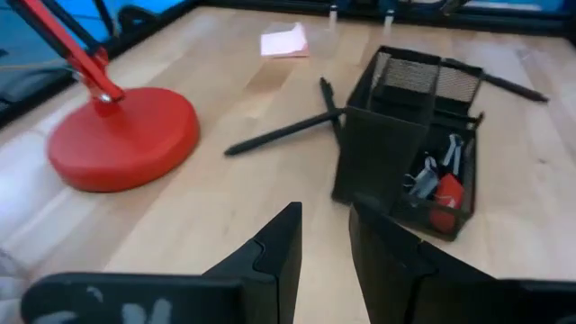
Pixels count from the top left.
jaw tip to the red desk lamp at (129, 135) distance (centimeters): 24.8
